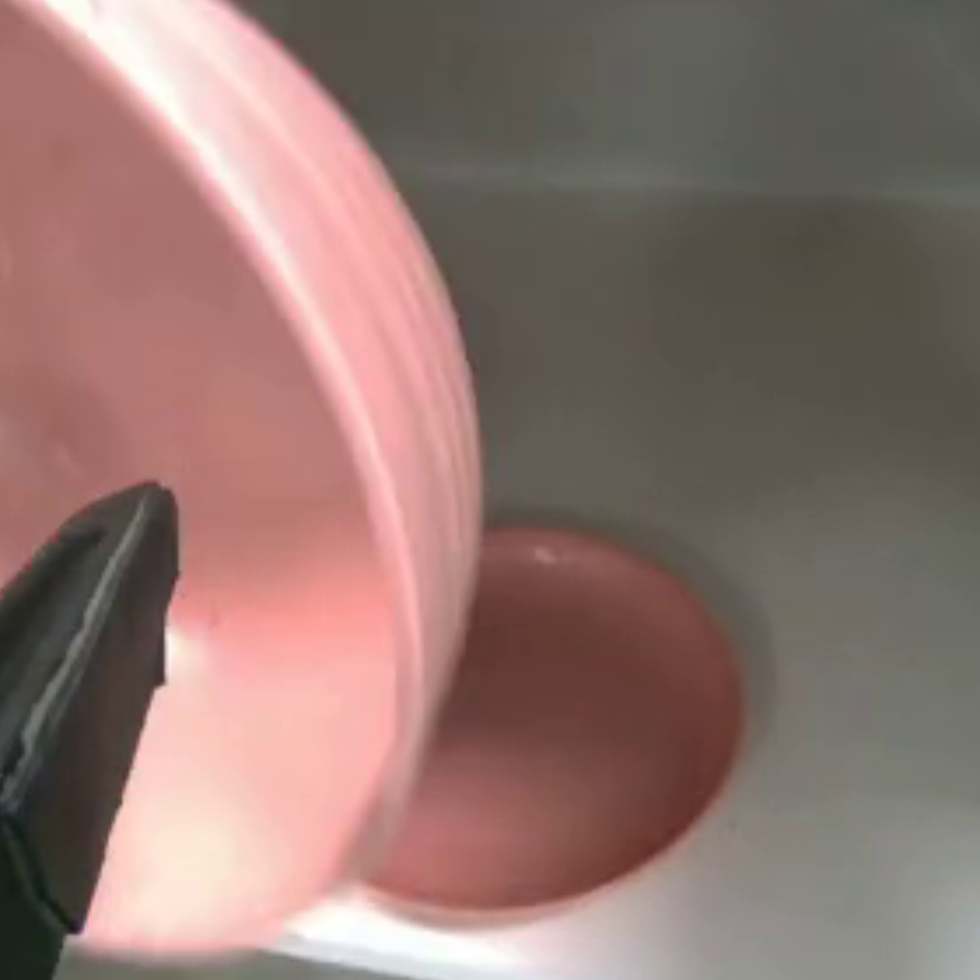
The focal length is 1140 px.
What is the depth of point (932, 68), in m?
0.61
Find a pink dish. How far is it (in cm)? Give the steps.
Pixel: (593, 712)
Opposite edges: (518, 918), (641, 557)
Size in pixels = sqrt((641 - 518)**2 + (918 - 557)**2) = 381 px
True size ~ 13.9 cm
Distance = focal length * true size / size in pixels = 1140 * 13.9 / 381 = 41.6 cm
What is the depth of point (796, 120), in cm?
65.2
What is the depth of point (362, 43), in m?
0.66
